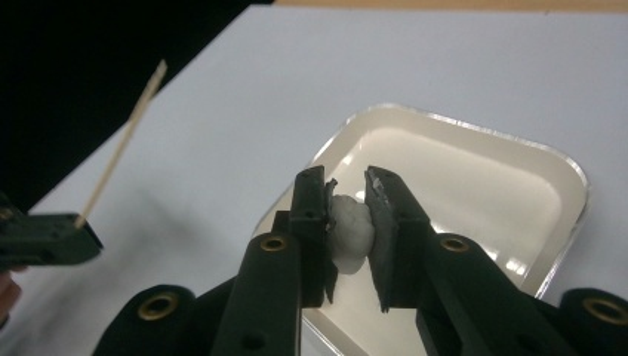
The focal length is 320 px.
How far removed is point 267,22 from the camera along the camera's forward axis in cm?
44.3

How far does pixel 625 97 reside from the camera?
0.190 metres

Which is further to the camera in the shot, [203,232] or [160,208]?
[160,208]

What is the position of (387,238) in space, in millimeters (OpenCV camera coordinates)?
(18, 15, 80)

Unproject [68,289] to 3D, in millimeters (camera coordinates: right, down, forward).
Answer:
(-218, 100, 285)

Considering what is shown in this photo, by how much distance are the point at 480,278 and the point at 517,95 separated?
20.7 centimetres

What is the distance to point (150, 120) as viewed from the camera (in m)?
0.411

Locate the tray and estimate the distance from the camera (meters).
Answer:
(570, 223), 0.149 meters

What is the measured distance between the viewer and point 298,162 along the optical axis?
265 mm

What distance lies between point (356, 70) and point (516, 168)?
0.171 meters

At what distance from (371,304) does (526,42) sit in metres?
0.228

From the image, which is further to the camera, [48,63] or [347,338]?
[48,63]

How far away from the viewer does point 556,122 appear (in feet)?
0.649

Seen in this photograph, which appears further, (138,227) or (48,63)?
(48,63)

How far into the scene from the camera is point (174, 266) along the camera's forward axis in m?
0.253

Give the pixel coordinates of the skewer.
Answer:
(122, 146)

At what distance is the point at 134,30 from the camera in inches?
24.10

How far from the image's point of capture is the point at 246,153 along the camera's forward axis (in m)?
0.298

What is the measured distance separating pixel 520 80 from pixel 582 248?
0.125 metres
